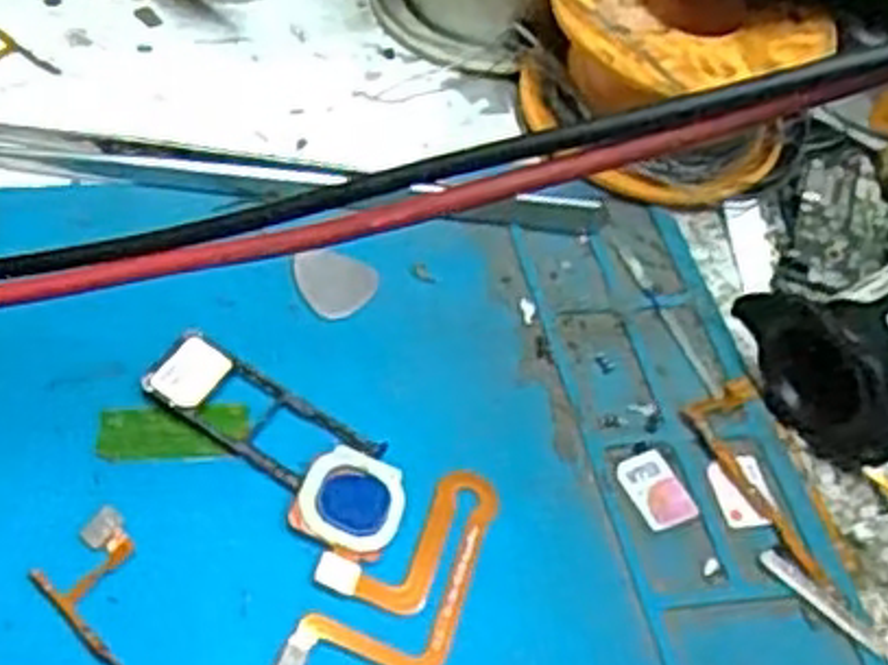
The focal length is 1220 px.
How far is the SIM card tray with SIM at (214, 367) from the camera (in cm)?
19.6
